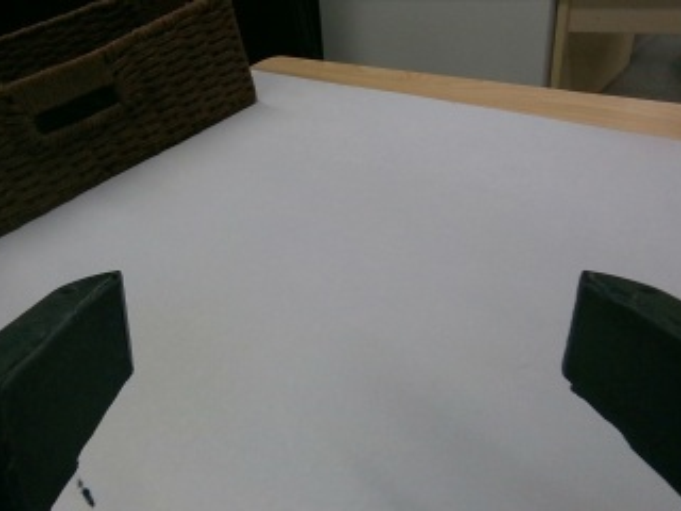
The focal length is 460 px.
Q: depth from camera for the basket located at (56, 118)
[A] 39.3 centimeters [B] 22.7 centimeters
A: [A] 39.3 centimeters
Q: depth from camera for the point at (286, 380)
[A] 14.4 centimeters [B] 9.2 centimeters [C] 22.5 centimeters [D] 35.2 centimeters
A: [C] 22.5 centimeters
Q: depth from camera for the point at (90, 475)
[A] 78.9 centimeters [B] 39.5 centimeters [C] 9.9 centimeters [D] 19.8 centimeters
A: [D] 19.8 centimeters
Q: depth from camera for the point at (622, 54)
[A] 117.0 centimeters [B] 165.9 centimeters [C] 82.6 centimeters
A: [B] 165.9 centimeters
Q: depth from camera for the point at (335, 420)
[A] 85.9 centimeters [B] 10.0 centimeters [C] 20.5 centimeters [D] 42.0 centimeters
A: [C] 20.5 centimeters
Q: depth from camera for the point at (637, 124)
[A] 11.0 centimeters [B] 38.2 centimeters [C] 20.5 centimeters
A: [B] 38.2 centimeters
